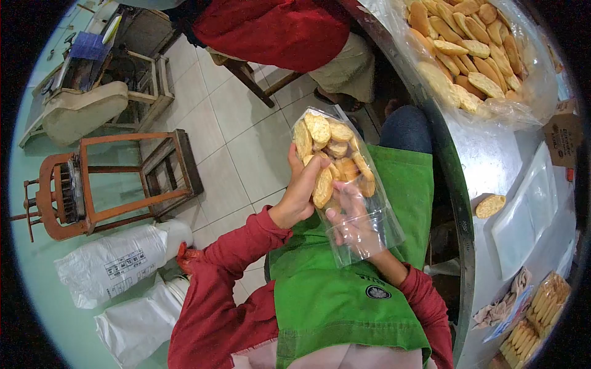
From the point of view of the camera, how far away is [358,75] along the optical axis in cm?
49.6

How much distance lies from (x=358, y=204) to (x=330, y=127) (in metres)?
0.152

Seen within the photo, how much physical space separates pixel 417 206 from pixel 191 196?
1.198 m

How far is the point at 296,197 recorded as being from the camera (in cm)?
27.7

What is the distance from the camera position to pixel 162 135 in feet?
3.348

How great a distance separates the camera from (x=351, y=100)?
865mm

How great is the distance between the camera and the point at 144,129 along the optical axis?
117.7 centimetres

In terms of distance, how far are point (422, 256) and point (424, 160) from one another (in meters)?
0.211

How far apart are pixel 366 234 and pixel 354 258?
43mm

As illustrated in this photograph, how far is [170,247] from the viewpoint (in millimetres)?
998

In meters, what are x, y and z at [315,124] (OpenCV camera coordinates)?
(0.030, -0.116, 0.335)

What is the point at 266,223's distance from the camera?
0.920 feet

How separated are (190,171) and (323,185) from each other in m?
1.088

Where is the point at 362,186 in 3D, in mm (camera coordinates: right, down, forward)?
(102, -2, 294)

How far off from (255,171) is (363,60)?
2.699ft

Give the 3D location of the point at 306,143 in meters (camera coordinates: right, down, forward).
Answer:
(0.014, -0.081, 0.342)

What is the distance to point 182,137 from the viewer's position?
1078 millimetres

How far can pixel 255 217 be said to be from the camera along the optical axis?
292 millimetres
